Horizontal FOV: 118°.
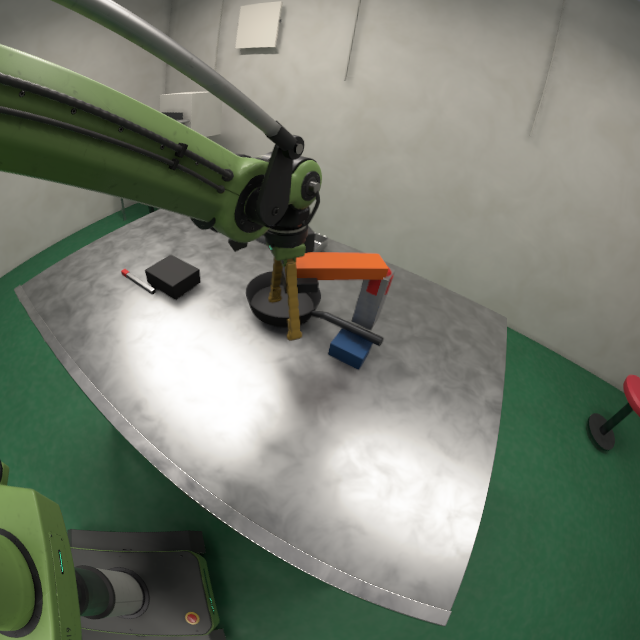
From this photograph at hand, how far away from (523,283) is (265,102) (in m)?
2.694

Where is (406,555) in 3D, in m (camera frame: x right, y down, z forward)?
(0.142, 0.386, 0.394)

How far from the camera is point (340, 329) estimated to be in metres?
0.767

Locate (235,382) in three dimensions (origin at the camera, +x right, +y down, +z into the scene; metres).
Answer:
(-0.172, 0.127, 0.607)

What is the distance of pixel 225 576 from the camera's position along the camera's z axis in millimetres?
903

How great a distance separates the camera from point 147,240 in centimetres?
95.5

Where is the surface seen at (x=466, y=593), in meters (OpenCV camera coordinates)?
(0.659, 1.231, 0.900)

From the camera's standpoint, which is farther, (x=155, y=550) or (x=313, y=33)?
(x=313, y=33)

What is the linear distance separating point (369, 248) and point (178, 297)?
2152 mm

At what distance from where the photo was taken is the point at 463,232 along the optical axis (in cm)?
217.0

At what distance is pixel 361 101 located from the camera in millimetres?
1947

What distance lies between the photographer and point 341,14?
1.539 metres

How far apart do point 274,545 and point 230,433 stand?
0.711ft

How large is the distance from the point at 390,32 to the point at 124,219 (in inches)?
121.45

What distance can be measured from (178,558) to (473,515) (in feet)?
3.084

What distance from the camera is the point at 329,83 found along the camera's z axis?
1956 mm

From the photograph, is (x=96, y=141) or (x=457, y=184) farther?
(x=457, y=184)

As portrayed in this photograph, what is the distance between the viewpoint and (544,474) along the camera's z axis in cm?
137.1

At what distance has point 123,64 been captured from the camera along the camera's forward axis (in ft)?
6.460

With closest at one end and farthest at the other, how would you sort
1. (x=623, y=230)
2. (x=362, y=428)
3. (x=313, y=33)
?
(x=362, y=428), (x=623, y=230), (x=313, y=33)

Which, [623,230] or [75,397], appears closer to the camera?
[75,397]

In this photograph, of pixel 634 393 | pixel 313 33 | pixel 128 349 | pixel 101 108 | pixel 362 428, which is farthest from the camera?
pixel 313 33

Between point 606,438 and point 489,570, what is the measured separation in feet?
4.889
